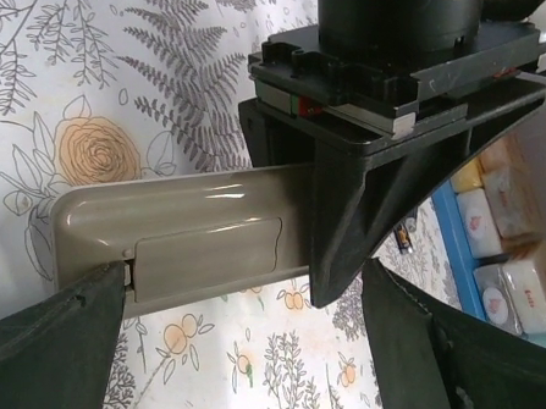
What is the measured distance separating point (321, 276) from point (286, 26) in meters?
0.232

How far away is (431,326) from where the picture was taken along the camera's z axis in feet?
0.312

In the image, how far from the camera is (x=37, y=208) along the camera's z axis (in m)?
0.166

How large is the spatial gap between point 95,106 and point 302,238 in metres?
0.103

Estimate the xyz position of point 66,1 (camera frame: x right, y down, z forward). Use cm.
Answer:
(-9.0, -8.8, 20.4)

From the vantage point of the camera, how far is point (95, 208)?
0.451 ft

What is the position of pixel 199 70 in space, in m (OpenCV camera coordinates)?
(-0.040, -0.073, 0.262)

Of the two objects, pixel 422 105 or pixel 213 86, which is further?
pixel 213 86

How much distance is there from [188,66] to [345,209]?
13.9 centimetres

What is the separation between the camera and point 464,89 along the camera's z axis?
0.572ft

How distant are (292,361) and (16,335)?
18.5 centimetres

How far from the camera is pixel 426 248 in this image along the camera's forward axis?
1.456ft

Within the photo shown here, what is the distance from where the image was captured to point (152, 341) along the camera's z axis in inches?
7.37

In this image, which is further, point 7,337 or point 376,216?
point 376,216

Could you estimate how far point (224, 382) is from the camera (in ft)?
0.688

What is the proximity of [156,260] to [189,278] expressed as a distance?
0.015 meters

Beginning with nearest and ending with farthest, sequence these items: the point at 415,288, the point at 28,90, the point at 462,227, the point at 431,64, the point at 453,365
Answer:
the point at 453,365 → the point at 415,288 → the point at 431,64 → the point at 28,90 → the point at 462,227

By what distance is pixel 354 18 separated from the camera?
0.522ft

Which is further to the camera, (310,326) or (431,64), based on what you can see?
(310,326)

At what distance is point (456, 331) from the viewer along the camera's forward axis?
92 millimetres

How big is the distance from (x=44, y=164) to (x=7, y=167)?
14 millimetres

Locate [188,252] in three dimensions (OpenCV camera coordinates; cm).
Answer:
(-2.7, 1.5, 15.4)

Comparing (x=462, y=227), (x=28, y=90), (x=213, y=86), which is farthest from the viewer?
(x=462, y=227)
